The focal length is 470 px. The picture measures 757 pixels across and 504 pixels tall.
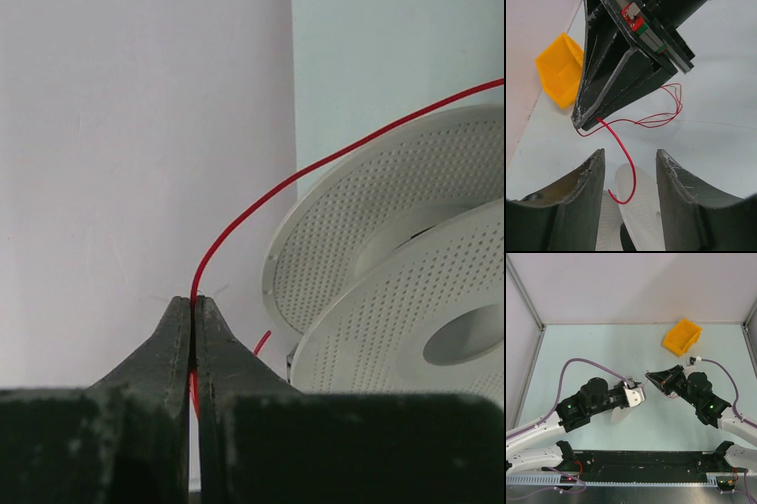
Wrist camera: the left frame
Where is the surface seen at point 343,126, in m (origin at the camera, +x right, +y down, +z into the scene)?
(0.111, -0.155, 0.599)

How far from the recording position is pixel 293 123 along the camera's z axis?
0.809 metres

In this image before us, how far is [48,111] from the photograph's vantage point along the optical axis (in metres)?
0.698

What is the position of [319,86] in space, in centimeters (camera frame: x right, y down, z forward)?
(9.0, -22.8, 66.2)

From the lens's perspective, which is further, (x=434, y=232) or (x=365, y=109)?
(x=365, y=109)

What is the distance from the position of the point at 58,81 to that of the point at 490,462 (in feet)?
2.591

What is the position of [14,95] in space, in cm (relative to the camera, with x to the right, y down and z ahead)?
(-36.5, -24.0, 68.3)

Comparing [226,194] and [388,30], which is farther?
[226,194]

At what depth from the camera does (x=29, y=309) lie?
0.705m

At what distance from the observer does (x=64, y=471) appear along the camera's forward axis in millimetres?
30

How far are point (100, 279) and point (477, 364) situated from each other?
1.915 ft

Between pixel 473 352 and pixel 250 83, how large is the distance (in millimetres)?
618

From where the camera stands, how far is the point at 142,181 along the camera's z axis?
0.746 metres

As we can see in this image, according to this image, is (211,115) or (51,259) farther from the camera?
(211,115)

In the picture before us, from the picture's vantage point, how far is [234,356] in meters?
0.096

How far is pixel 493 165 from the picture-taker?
0.260 meters

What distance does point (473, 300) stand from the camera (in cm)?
23.6

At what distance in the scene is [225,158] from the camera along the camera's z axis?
30.75 inches

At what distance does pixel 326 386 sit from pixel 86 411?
24.1cm

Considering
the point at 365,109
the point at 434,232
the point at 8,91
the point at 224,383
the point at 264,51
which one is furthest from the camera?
the point at 264,51

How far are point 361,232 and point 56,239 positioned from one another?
0.573 m

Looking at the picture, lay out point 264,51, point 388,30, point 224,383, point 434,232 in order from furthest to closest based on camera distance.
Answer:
point 264,51 → point 388,30 → point 434,232 → point 224,383

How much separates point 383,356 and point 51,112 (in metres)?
0.646
